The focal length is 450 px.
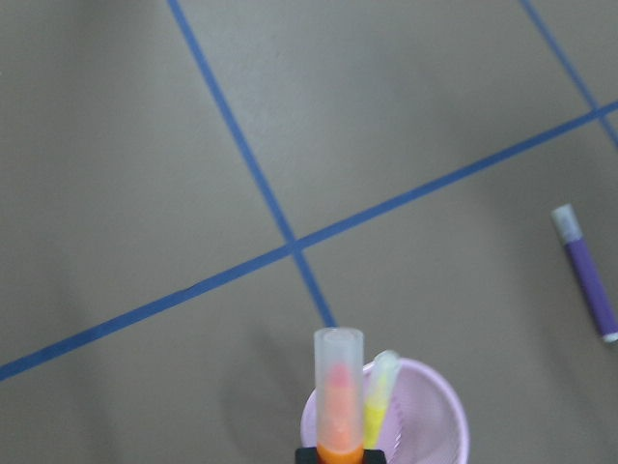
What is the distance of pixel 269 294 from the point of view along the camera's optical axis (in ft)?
1.30

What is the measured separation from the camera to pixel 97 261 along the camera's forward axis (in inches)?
14.69

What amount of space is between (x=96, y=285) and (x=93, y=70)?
220mm

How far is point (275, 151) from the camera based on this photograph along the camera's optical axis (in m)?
0.45

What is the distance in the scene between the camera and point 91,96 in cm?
42.9

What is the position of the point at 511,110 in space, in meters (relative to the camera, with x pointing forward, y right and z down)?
(0.549, 0.248, -0.151)

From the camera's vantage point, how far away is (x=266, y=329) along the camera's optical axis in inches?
15.11

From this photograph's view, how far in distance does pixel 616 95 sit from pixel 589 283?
0.999 ft

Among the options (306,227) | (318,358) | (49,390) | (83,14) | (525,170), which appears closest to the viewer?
(318,358)

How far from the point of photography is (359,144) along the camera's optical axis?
1.576 ft

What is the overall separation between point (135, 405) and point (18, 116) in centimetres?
27.8

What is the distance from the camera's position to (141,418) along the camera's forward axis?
337 mm

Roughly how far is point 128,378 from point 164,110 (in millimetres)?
252

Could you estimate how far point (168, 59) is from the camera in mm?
465

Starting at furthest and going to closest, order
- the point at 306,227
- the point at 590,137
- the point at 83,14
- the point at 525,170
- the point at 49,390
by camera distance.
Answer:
1. the point at 590,137
2. the point at 525,170
3. the point at 83,14
4. the point at 306,227
5. the point at 49,390

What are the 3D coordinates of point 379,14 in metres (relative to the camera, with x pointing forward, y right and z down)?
(0.563, 0.089, -0.275)

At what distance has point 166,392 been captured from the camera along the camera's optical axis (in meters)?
0.35

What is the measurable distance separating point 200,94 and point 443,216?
0.923 ft

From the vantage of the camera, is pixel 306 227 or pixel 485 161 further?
pixel 485 161

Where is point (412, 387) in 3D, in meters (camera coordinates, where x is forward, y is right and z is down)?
(0.321, 0.074, 0.110)

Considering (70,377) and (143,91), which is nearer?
(70,377)

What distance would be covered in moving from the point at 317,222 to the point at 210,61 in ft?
0.69
